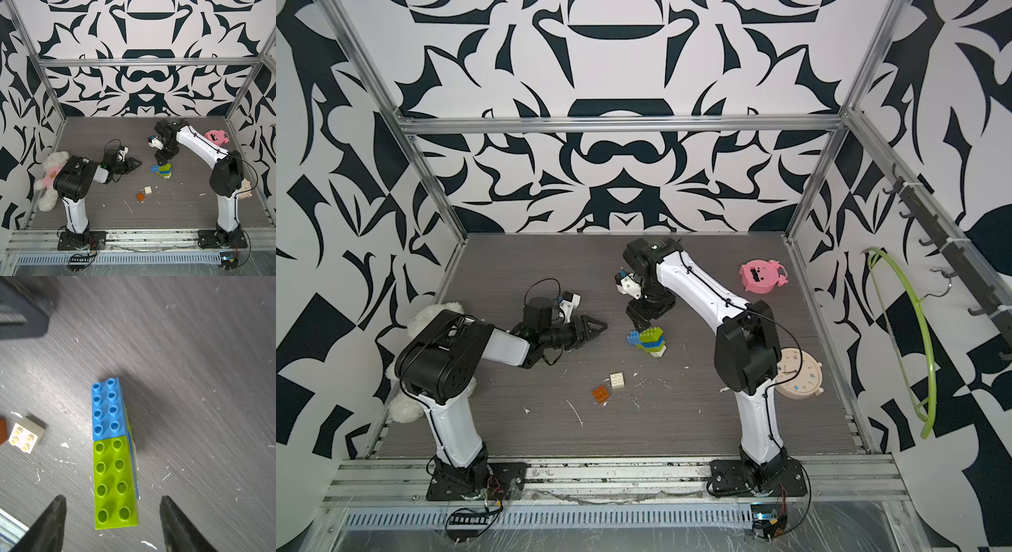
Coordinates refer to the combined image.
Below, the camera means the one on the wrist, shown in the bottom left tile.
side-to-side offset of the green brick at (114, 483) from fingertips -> Left by 10 millimetres
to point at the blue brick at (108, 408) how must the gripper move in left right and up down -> Left by 17 millimetres and up by 27 millimetres
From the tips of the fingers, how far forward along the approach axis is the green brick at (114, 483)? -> About 21 millimetres
